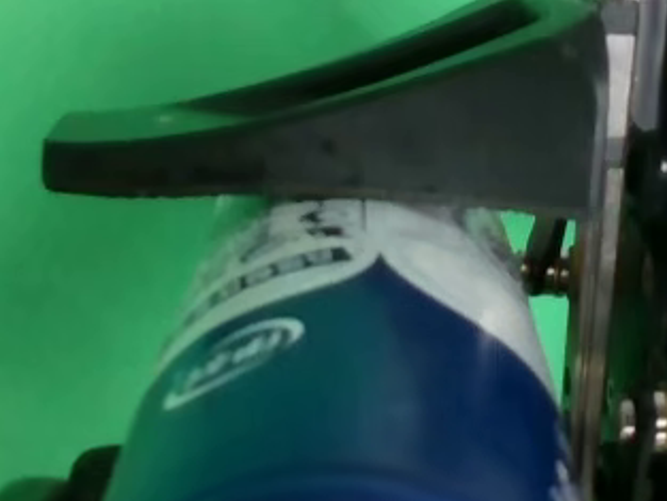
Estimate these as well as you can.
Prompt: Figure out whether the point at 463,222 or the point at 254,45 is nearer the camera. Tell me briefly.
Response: The point at 463,222 is closer to the camera.

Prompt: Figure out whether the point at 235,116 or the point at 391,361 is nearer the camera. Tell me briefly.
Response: The point at 391,361 is closer to the camera.

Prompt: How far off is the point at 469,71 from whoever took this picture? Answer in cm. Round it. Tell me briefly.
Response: Its depth is about 16 centimetres.

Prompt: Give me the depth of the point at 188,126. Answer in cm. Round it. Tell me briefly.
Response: Estimated at 17 centimetres.

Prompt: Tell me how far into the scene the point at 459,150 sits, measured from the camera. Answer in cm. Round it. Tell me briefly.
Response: 16 centimetres, roughly.

